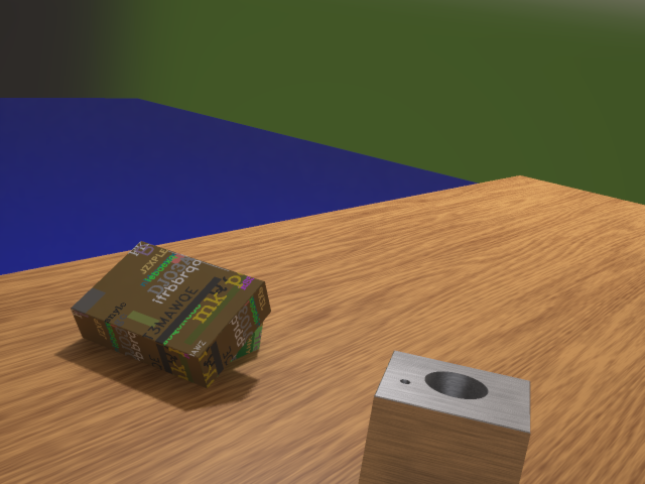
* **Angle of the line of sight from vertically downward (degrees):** 75
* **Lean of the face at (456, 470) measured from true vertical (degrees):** 0
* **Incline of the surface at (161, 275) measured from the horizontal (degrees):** 29
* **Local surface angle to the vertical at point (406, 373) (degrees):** 90
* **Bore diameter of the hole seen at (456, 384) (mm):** 32
